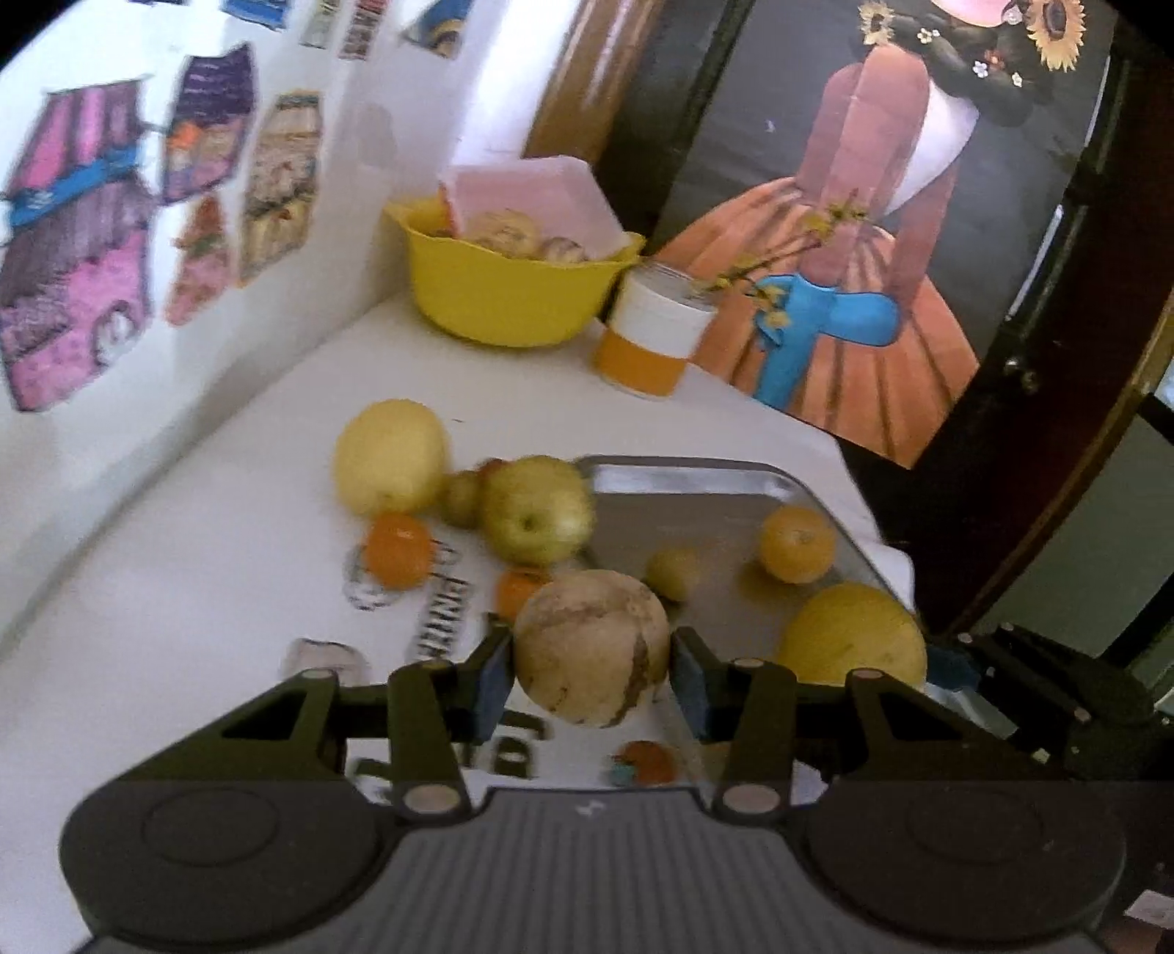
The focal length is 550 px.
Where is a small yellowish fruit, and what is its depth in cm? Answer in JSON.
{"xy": [672, 573], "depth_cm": 26.6}
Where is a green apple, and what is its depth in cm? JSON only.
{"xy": [536, 514], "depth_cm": 22.5}
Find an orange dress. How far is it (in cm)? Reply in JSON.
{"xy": [920, 377], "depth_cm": 76.5}
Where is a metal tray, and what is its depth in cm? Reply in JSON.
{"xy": [698, 500], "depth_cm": 35.6}
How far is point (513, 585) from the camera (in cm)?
22.2
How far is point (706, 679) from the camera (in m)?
0.11
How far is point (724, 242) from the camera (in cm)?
68.9
